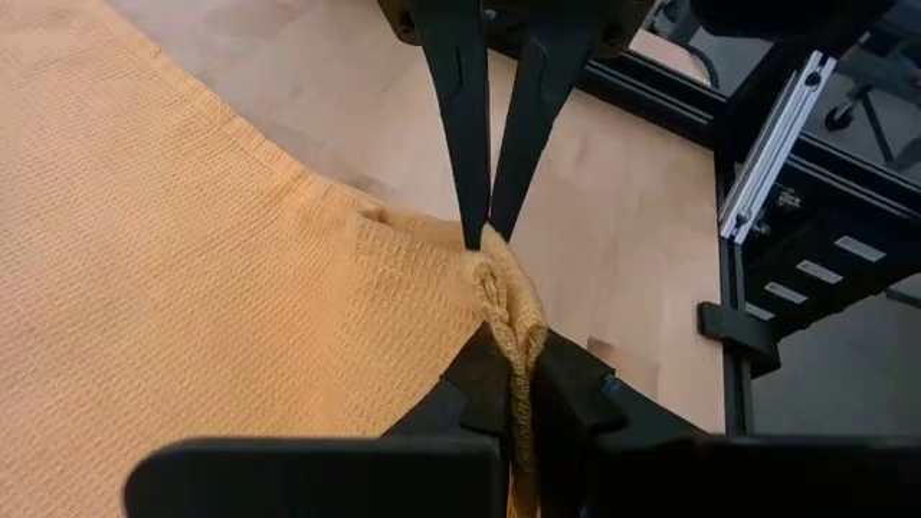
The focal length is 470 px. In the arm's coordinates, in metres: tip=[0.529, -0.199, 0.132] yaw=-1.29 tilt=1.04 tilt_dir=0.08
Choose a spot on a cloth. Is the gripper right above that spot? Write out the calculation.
Cloth: at (235, 302)
Going straight down, the gripper lands at: (394, 475)
Gap right in the picture ≈ -0.088 m
Gap up in the picture ≈ 0.074 m
Picture right, in the arm's axes = (cos(yaw), sin(yaw)) = (cos(-1.29), sin(-1.29)) = (0.277, -0.961)
Picture up, in the arm's axes = (-sin(yaw), cos(yaw)) = (0.961, 0.277)
Move = gap right × picture right + gap up × picture up = -0.088 × (0.277, -0.961) + 0.074 × (0.961, 0.277) = (0.047, 0.105) m
Target = tip + move = (0.529, -0.199) + (0.047, 0.105) = (0.576, -0.094) m
Distance to move = √(0.047² + 0.105²) = 0.115 m
Lined up (within 0.02 m)? 0.115 ≥ 0.02, so no
